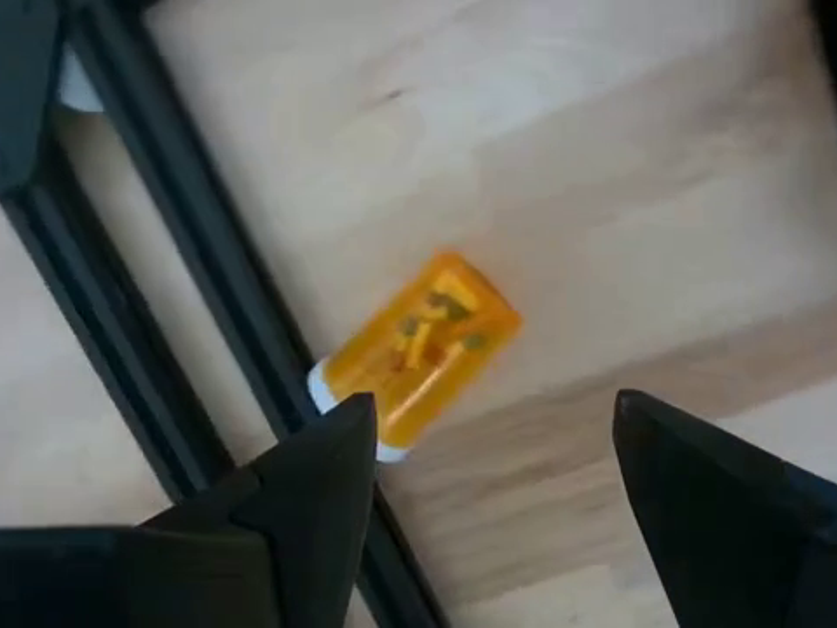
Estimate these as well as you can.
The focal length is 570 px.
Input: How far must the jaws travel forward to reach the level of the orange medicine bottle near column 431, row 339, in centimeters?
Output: About 9.6 cm
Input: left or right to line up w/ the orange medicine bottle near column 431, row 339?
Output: Left
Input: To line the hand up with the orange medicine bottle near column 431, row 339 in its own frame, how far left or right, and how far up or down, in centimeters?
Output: 1.5 cm to the left, then 2.2 cm down
